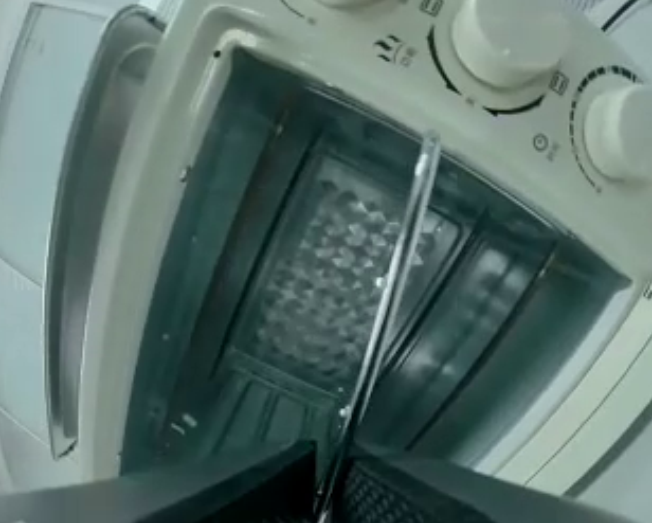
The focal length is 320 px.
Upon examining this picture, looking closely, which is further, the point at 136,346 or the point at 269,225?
the point at 269,225

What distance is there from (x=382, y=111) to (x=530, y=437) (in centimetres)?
17.5

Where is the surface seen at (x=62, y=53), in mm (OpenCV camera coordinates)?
(-914, -744, 831)

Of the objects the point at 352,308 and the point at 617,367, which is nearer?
the point at 617,367

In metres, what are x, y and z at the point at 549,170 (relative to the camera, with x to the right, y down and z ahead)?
(0.082, -0.035, 0.103)

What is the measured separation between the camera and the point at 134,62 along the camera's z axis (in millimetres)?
106

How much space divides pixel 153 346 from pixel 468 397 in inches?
8.16

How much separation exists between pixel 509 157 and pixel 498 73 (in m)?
0.031

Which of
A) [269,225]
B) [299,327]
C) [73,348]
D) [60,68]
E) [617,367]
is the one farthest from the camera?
[60,68]

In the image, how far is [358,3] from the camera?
9.2 centimetres

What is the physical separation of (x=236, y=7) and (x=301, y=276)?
29.0cm

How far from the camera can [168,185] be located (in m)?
0.123

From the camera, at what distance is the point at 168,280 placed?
0.158 metres

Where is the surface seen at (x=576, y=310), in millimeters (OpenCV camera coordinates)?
(142, 26, 153)

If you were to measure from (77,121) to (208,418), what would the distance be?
0.302 meters

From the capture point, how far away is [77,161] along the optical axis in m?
0.109

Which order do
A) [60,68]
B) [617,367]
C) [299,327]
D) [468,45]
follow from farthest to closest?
1. [60,68]
2. [299,327]
3. [617,367]
4. [468,45]

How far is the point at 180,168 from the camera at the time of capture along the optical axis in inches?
4.82

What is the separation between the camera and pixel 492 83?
0.095 m

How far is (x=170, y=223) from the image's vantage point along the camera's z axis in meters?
0.132

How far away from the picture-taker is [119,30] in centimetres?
9.5

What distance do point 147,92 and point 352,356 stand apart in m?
0.358
